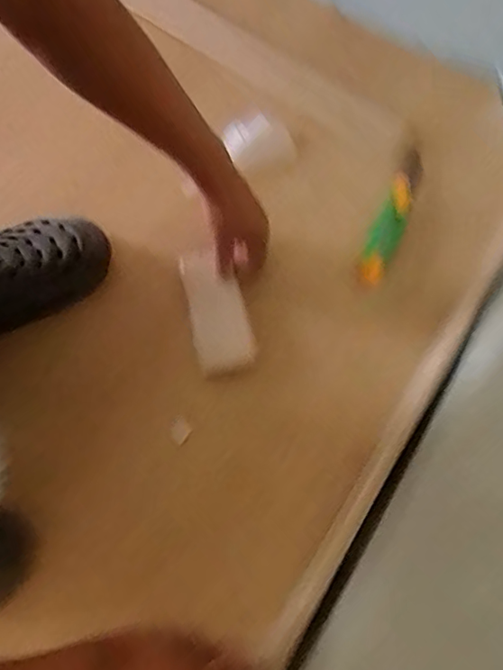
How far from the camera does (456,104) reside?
2.616 ft

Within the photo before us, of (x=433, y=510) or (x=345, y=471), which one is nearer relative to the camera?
(x=345, y=471)

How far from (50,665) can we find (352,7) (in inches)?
49.58

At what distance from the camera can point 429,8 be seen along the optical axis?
925mm

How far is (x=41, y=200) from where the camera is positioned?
2.471 feet

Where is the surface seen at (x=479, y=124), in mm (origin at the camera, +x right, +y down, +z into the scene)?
(344, -318, 774)

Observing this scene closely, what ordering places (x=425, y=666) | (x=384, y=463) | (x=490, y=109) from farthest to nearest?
(x=490, y=109) > (x=425, y=666) > (x=384, y=463)

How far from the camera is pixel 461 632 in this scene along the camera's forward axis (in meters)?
0.663

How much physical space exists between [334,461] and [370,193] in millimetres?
378

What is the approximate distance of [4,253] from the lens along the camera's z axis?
0.600m

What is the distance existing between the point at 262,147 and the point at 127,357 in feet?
1.229

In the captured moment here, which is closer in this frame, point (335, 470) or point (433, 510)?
point (335, 470)

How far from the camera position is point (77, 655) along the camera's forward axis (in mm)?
449

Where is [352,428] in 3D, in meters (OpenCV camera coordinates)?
(0.125, 0.115, 0.630)

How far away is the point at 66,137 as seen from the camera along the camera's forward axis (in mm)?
735

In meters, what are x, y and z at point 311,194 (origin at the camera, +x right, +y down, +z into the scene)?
(0.090, -0.211, 0.766)

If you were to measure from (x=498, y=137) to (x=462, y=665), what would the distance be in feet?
2.393

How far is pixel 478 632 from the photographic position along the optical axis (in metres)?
0.655

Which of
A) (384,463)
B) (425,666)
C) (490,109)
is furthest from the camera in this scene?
(490,109)

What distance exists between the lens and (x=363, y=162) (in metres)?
0.757

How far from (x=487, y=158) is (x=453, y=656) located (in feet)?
2.263

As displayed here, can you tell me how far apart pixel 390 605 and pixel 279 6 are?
128.4cm

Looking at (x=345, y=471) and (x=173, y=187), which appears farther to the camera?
(x=173, y=187)
